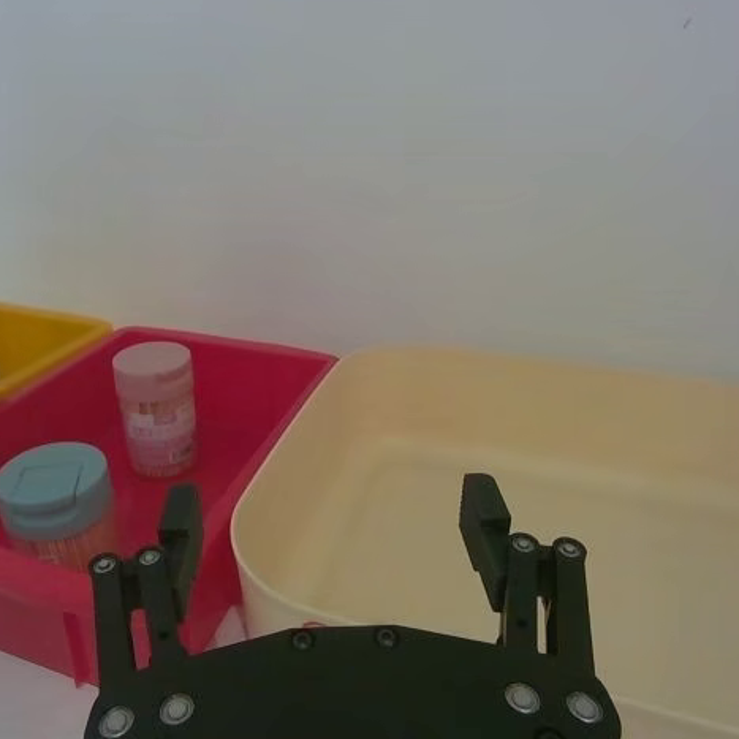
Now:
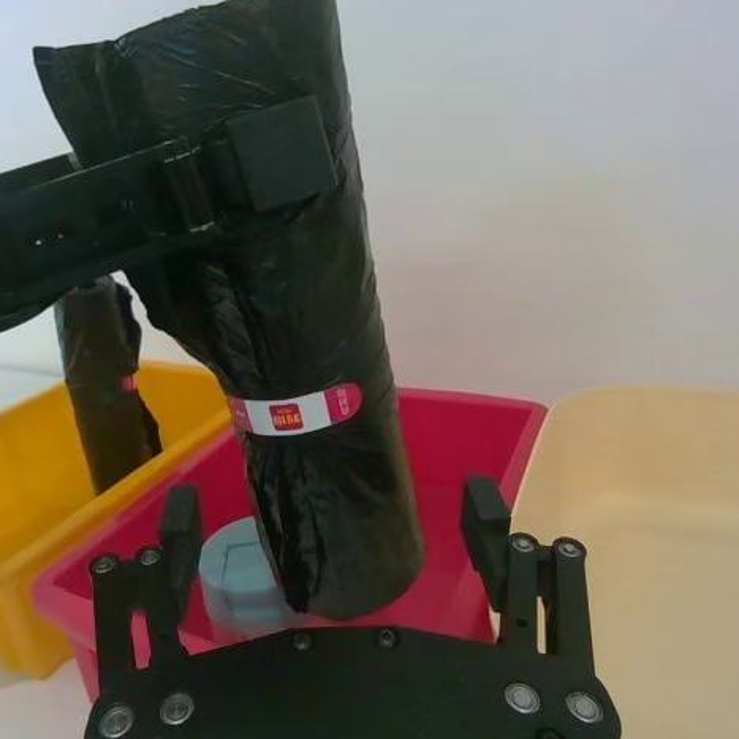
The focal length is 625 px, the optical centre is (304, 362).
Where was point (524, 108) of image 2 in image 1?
[346, 90]
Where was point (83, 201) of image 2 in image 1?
moved
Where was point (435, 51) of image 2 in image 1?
[270, 27]
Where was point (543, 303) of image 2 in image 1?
[358, 268]
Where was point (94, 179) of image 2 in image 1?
moved
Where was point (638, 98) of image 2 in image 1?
[438, 94]
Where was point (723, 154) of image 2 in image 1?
[502, 151]
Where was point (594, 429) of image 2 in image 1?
[382, 381]
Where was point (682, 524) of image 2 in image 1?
[446, 461]
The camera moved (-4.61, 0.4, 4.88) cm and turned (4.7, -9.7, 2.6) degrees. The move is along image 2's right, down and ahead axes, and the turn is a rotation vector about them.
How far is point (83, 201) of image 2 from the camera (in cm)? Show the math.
Match in image 1: it moved, so can't triangulate
Depth: about 11.2 cm
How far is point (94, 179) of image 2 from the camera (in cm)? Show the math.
Match in image 1: it moved, so can't triangulate
Depth: about 11.1 cm
